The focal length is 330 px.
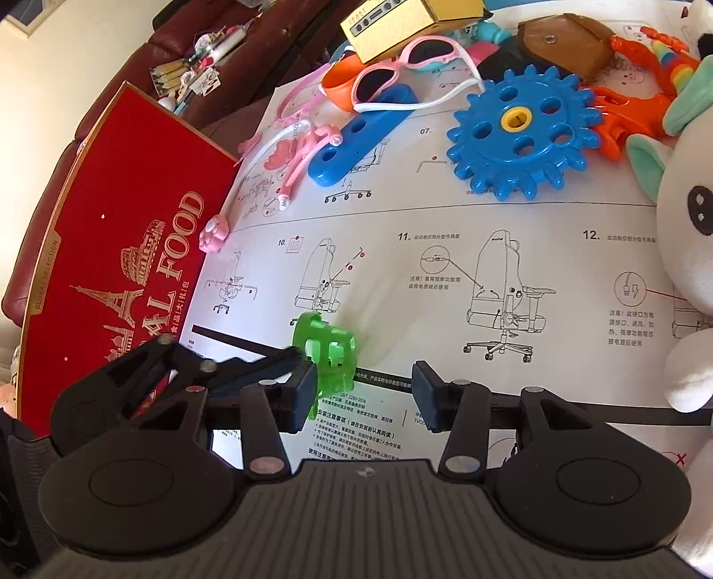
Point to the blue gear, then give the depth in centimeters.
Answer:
[519,132], 19.3 centimeters

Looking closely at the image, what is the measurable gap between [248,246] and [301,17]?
1511 mm

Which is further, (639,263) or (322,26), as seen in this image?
(322,26)

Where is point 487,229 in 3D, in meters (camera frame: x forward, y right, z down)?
(0.211, 0.081, -0.040)

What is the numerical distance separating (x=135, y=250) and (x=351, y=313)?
0.943 ft

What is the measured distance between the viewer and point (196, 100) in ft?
3.33

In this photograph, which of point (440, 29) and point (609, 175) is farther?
point (440, 29)

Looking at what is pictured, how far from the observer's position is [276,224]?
1.100ft

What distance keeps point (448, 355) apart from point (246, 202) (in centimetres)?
32.2

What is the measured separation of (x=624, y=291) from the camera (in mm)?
149

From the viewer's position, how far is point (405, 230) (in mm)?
247

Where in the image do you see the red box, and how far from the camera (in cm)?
(110, 267), 30.3 cm

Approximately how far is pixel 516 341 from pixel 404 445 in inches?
3.63

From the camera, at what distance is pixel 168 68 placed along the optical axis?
4.002ft

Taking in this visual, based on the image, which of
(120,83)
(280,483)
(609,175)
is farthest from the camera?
(120,83)

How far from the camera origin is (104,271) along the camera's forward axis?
29.6cm

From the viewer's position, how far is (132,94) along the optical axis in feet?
0.92

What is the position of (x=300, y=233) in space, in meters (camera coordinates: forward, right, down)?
(0.310, -0.062, -0.053)

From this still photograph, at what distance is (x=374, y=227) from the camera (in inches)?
10.36
